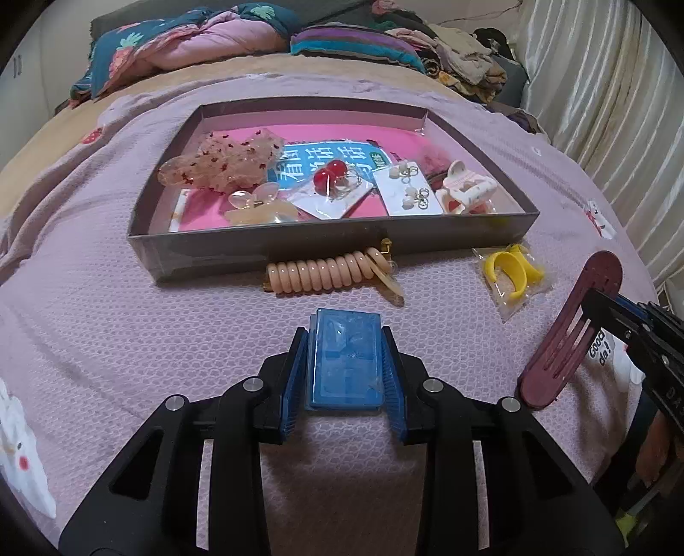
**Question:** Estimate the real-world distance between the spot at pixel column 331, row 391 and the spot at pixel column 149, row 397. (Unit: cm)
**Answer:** About 9.0 centimeters.

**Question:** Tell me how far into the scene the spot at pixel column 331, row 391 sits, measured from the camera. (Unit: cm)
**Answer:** About 9.5 centimeters.

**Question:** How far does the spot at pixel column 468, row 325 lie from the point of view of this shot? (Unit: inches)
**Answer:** About 5.6 inches.

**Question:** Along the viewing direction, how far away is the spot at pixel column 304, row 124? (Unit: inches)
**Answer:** About 11.1 inches.

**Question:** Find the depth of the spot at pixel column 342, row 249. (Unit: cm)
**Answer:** About 14.7 centimeters.

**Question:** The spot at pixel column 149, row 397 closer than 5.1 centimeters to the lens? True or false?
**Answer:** False.

